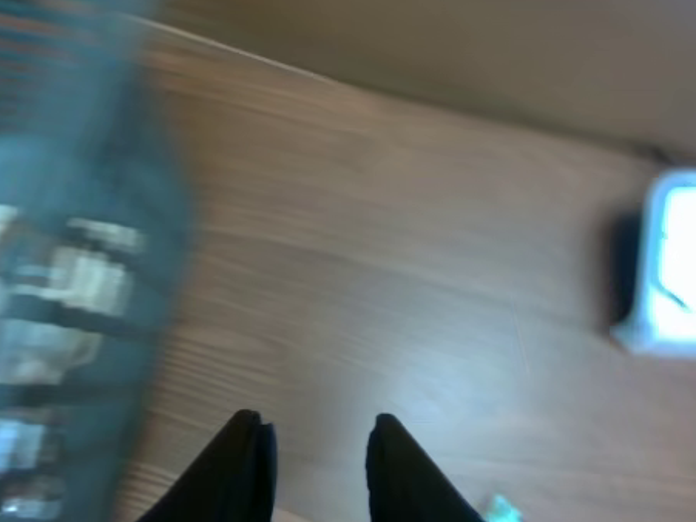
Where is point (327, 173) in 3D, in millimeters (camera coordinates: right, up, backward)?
(-20, 81, -467)

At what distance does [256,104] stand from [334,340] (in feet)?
0.786

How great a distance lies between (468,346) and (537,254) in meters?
0.104

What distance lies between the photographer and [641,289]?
39.2 cm

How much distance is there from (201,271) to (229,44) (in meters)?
0.221

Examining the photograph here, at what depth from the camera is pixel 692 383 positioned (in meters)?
0.428

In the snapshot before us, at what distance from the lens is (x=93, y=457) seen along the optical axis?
375mm

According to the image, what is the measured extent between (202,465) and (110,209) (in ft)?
1.288

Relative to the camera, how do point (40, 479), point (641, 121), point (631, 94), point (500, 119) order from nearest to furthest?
1. point (40, 479)
2. point (631, 94)
3. point (641, 121)
4. point (500, 119)

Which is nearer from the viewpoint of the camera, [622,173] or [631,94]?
[631,94]

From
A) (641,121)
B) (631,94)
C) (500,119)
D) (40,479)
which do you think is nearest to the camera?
(40,479)

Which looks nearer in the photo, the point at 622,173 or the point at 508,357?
the point at 508,357

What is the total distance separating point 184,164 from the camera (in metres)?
0.466

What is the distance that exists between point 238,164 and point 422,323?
223 millimetres

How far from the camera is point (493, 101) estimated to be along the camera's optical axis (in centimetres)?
45.0

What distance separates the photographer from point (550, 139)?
0.473m

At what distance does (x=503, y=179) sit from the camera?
1.536 ft

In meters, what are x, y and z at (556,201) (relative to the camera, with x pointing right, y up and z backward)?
(0.187, 0.054, -0.464)

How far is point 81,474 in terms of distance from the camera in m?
0.372

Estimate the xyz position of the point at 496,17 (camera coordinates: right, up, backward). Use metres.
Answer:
(0.104, 0.172, -0.361)

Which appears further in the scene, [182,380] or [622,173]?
[622,173]

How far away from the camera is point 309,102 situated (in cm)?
48.4

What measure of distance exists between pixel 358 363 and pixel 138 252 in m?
0.207
